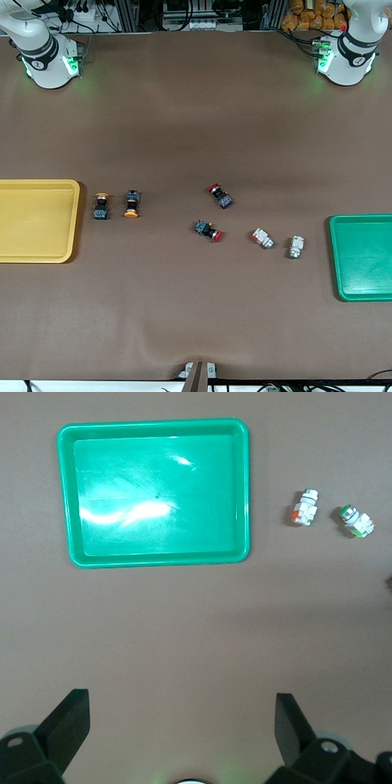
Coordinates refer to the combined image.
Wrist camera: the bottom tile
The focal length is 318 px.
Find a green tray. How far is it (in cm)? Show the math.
Location: (158, 490)
Edge pixels: (63, 497), (249, 490)
Apparent size = √((249 − 63)² + (497 − 490)²) = 186 px
Real size ≈ 34.0 cm
Depth = focal length × real size ÷ apparent size = 318 × 34.0 ÷ 186 = 58.1 cm
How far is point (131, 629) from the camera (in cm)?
63.8
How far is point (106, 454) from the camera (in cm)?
57.7
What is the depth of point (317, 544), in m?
0.617
